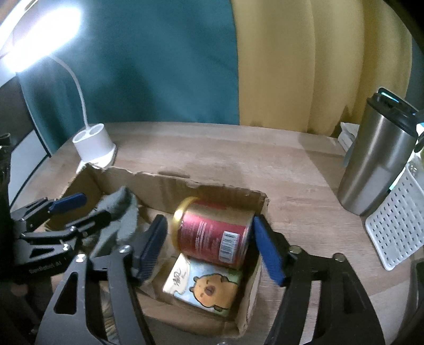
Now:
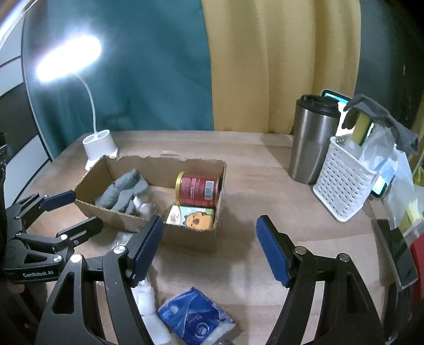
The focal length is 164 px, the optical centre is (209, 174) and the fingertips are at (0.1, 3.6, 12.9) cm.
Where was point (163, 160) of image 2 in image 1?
[161, 179]
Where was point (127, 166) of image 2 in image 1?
[115, 180]
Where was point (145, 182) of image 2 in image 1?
[136, 213]
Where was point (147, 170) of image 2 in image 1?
[141, 188]
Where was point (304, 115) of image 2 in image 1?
[378, 123]
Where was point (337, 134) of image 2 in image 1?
[409, 159]
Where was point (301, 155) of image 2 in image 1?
[362, 178]
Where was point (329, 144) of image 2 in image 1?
[401, 171]
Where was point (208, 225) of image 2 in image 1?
[227, 301]
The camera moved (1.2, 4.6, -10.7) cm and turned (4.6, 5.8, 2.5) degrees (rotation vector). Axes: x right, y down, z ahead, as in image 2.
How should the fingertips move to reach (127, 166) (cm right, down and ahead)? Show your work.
In image 1: (115, 180)
Lens distortion: noticeable, but triangulation still works here
With the camera's turn undone = (115, 180) rotated by (-4.6, -5.8, -2.5) degrees = (91, 199)
Parallax in x = 91 - 127 = -36 px
Pixels from centre = 91 - 209 = -118 px
Depth = (focal length * move right - pixels from centre * move ahead) / parallax = (164 * 1.2 - (-118) * (-10.7)) / (-36) = (196.8 - 1262.6) / (-36) = -1065.8 / (-36) = 29.6 cm
Right of the camera ≈ -16.3 cm
Down from the camera ≈ -1.7 cm
Offset = (right, down, depth) - fingertips = (-16.3, -1.7, 29.6) - (0.1, 3.6, 12.9) = (-16.4, -5.3, 16.7) cm
Between the fingers? no
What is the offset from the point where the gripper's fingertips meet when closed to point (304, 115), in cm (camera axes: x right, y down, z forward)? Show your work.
In image 1: (378, 123)
Lens distortion: too large to triangulate
Depth by eye ≈ 22.2 cm
Right of the camera ≈ 15.4 cm
Down from the camera ≈ -9.7 cm
Offset = (right, down, depth) - fingertips = (15.4, -9.7, 22.2) - (0.1, 3.6, 12.9) = (15.3, -13.3, 9.3) cm
Between the fingers? no
